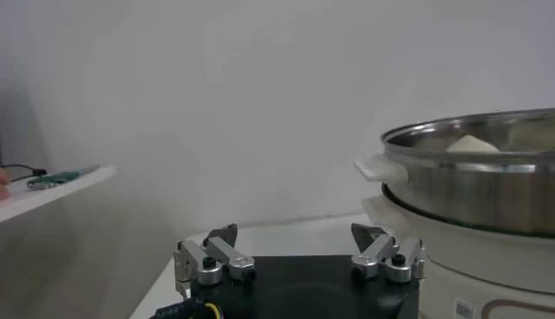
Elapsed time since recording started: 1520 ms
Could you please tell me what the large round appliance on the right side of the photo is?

An electric steamer or cooker

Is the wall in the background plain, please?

Yes, it is plain.

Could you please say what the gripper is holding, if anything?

The gripper's jaws are open and it isn't holding anything.

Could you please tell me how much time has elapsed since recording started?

1520 ms

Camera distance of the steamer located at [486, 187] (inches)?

10 inches.

